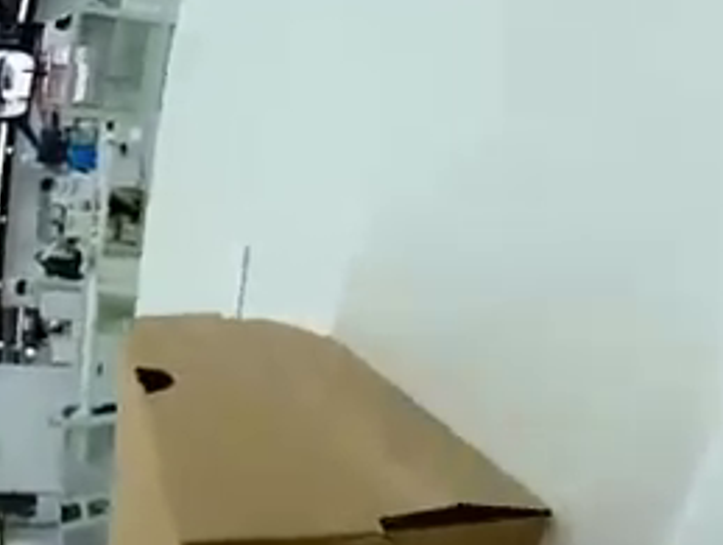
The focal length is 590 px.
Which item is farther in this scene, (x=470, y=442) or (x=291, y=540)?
(x=470, y=442)

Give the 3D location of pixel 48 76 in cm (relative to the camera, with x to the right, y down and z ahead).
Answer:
(-163.3, -117.0, 282.0)

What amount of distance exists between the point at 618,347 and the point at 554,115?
0.216 feet

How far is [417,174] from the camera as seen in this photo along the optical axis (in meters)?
0.219

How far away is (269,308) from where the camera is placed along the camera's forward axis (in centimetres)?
35.1

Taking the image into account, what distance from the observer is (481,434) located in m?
0.168

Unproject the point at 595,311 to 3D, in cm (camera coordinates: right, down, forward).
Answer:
(5.8, 0.7, 13.8)

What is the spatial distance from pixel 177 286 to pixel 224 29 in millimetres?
286

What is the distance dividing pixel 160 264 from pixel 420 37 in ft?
2.015

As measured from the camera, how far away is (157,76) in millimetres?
2071

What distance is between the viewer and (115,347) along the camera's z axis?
116.28 inches

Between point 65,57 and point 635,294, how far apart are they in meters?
3.408

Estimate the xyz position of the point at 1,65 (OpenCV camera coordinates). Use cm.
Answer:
(-183.3, -123.1, 263.2)

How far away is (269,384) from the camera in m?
0.188

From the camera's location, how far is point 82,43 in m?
1.895

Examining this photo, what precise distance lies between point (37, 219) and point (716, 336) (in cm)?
615.7

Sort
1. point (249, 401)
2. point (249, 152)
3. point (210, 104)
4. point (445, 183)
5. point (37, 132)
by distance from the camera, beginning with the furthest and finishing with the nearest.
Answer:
point (37, 132)
point (210, 104)
point (249, 152)
point (445, 183)
point (249, 401)

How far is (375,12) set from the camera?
0.259 metres

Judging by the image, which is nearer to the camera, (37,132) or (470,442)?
(470,442)

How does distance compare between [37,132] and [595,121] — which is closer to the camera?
[595,121]

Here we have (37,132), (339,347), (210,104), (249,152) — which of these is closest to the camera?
(339,347)

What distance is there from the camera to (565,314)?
14.7 cm

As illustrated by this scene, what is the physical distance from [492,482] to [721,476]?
64 mm
